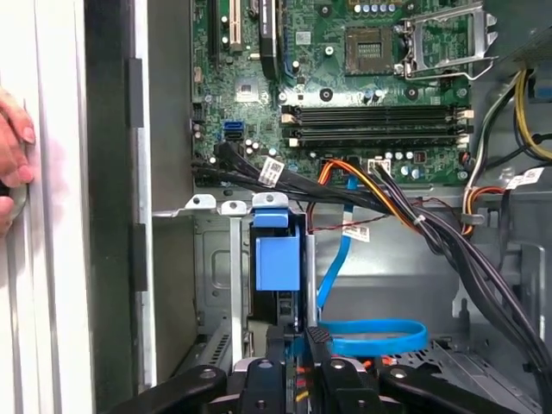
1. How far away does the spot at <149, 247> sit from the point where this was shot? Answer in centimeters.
16.0 cm
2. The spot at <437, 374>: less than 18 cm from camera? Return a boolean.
false
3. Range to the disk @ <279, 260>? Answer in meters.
0.167 m
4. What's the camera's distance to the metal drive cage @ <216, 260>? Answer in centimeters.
32.5 cm
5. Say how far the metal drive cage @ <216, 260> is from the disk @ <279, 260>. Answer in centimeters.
17.0 cm
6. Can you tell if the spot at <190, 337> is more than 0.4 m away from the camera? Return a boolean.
false
